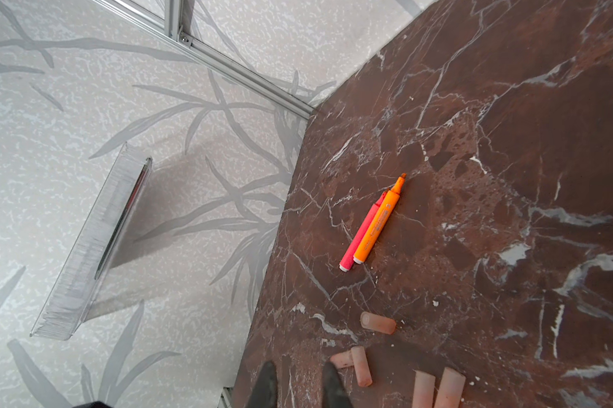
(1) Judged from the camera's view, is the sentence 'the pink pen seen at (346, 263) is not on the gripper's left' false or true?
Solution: true
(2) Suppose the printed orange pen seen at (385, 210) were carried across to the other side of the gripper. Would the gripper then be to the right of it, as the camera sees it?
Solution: yes
